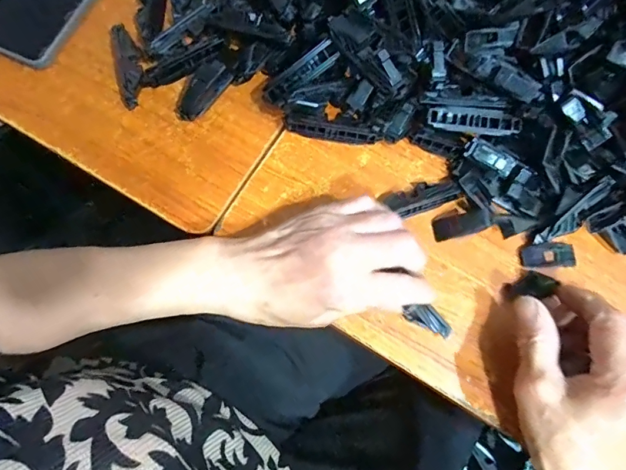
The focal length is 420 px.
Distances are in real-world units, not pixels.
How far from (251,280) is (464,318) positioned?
0.552 feet

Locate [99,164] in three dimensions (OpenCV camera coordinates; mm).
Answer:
(-179, -59, 352)

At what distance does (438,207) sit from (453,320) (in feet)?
0.298

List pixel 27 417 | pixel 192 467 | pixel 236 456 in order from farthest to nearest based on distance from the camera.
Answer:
pixel 236 456
pixel 192 467
pixel 27 417

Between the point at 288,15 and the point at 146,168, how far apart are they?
0.173 meters

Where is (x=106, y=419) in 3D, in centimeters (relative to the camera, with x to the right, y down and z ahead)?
(-11.8, 10.5, 23.9)

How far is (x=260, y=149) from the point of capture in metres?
0.356

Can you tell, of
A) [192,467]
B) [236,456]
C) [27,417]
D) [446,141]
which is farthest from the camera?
[446,141]

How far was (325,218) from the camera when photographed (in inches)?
10.97

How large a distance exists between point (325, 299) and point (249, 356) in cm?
19.6

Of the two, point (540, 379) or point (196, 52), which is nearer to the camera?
point (540, 379)

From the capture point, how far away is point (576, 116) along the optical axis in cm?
31.7

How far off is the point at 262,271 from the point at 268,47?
201mm

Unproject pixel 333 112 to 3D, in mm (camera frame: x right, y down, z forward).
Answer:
(18, -106, 363)

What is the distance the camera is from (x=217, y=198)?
343 mm

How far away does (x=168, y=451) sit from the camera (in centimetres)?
24.8

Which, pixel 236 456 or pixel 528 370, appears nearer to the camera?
pixel 528 370

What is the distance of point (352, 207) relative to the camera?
29.2 cm

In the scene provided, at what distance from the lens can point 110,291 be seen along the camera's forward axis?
11.23 inches

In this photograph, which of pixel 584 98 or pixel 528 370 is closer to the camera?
pixel 528 370

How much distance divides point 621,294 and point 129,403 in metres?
0.369

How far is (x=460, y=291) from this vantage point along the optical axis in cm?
33.0

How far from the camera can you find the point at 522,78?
0.320 meters
